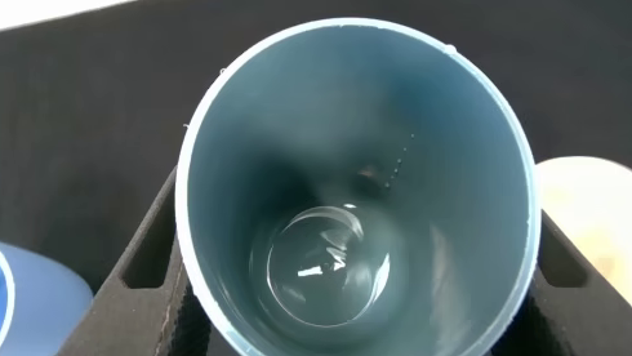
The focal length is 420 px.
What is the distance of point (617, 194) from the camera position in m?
0.202

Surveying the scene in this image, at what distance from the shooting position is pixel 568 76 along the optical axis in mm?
336

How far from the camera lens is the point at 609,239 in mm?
202

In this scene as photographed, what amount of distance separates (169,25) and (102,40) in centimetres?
6.1

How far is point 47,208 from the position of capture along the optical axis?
312 mm

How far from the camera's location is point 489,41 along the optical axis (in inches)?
13.67

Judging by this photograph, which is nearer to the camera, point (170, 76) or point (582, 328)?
point (582, 328)

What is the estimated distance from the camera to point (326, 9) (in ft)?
1.184

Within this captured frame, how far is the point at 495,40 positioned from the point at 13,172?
1.334 ft

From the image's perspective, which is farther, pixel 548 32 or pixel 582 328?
pixel 548 32

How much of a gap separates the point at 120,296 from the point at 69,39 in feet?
1.199

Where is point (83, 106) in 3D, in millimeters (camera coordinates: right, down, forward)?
(-195, -60, 338)

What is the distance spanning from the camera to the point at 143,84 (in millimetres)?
343

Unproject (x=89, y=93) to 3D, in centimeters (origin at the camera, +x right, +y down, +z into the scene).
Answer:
(-19.1, -7.1, 34.2)

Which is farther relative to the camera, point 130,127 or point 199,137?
point 130,127

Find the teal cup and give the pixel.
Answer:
[354,194]

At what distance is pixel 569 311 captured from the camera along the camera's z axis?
8.4 cm

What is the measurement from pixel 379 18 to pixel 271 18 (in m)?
0.093
